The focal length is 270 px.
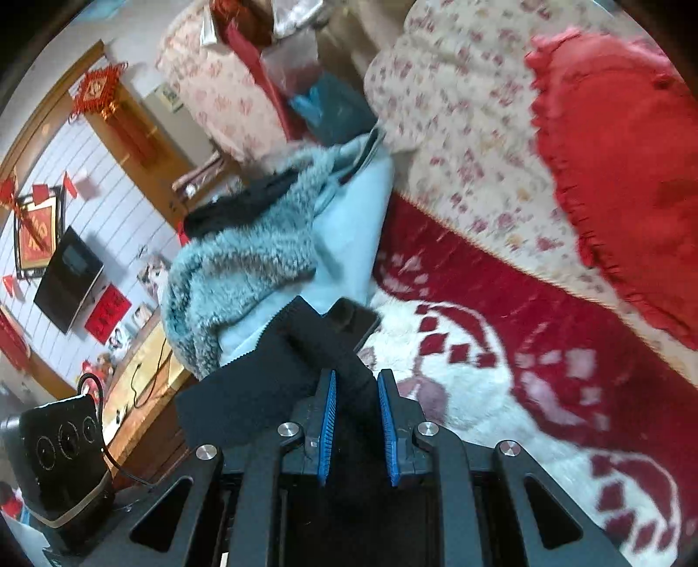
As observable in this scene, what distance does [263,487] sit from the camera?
0.052 metres

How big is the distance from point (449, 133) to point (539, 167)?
0.201 metres

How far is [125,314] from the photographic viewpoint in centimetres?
146.3

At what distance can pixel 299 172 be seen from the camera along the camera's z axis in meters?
0.387

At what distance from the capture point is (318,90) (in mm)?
609

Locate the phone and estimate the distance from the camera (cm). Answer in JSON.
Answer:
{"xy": [356, 321], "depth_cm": 33.7}

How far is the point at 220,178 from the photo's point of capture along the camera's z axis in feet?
3.693

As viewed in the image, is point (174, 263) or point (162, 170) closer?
point (174, 263)

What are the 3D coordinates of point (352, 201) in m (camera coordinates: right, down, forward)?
(0.002, -0.166, 0.391)

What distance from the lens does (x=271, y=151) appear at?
113.9 centimetres

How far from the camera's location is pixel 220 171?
3.641 feet

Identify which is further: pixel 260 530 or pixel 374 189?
pixel 374 189

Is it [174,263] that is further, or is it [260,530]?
[174,263]

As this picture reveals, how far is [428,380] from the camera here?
0.788 feet

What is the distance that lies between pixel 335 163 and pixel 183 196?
43.04 inches

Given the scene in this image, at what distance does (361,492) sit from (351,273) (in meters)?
0.294

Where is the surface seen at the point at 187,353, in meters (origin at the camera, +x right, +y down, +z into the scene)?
(-0.278, 0.076, 0.394)

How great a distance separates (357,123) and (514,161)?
62.9 centimetres
